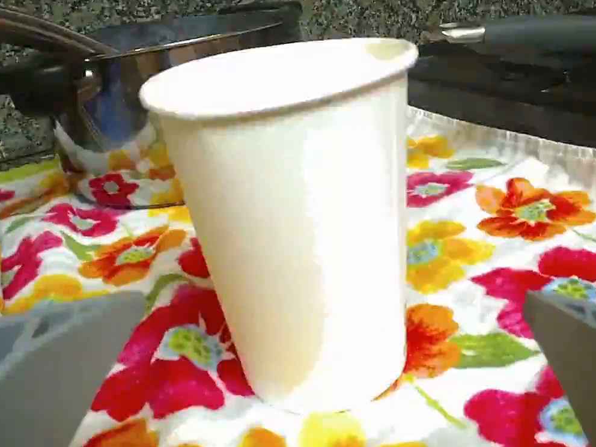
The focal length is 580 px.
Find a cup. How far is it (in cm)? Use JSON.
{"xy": [286, 137], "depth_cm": 14.3}
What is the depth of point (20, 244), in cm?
32.9
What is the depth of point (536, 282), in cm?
23.8
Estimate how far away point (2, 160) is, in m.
0.560
